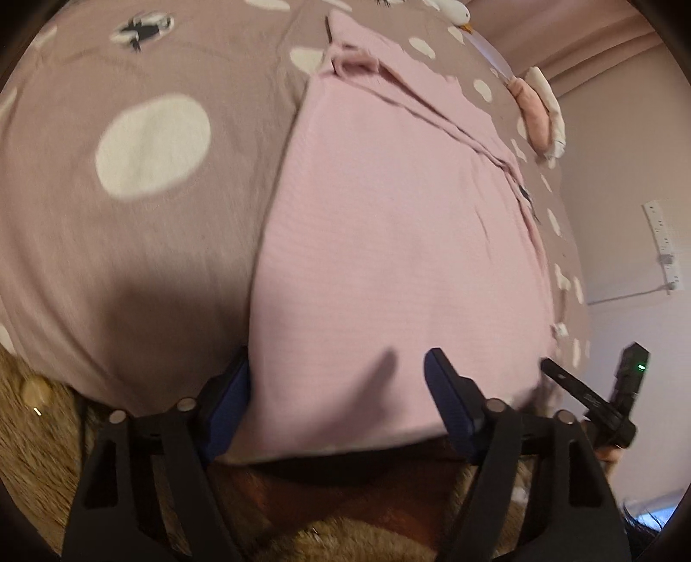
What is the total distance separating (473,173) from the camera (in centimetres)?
26.0

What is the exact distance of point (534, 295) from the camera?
27.7 cm

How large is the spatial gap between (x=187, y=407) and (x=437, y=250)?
0.172 meters

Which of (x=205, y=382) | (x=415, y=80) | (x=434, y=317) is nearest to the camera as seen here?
(x=205, y=382)

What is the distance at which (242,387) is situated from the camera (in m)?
0.091

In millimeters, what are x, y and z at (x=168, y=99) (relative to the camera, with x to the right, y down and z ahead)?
(-104, -108, 101)

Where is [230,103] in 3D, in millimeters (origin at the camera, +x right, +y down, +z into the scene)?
(-70, -110, 123)

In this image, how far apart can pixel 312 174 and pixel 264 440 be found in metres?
0.135

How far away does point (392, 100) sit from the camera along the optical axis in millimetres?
212

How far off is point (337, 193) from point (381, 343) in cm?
8.6

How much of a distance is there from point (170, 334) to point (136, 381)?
0.082ft

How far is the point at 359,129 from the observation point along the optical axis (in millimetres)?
173

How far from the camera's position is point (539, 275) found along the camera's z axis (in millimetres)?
309

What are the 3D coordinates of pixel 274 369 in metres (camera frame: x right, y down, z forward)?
(-0.030, 0.036, 0.103)

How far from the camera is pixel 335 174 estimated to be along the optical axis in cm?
14.7

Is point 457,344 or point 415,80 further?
point 415,80

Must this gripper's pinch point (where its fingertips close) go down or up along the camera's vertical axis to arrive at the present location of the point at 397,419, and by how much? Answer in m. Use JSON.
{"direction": "down", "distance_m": 0.039}

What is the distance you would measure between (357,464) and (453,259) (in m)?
0.153

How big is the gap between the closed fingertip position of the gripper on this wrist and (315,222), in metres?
0.068

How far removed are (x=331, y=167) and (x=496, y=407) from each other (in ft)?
0.477

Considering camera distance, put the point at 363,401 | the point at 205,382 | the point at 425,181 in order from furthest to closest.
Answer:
1. the point at 425,181
2. the point at 363,401
3. the point at 205,382

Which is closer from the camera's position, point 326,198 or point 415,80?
point 326,198

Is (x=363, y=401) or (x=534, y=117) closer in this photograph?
(x=363, y=401)

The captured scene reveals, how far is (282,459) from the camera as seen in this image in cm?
10.0

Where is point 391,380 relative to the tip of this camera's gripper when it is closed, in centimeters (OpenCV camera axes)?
(2.4, 1.7, 0.3)

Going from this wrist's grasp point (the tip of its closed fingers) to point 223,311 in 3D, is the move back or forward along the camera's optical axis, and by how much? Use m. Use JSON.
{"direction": "back", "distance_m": 0.031}

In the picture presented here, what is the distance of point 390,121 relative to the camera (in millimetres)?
200
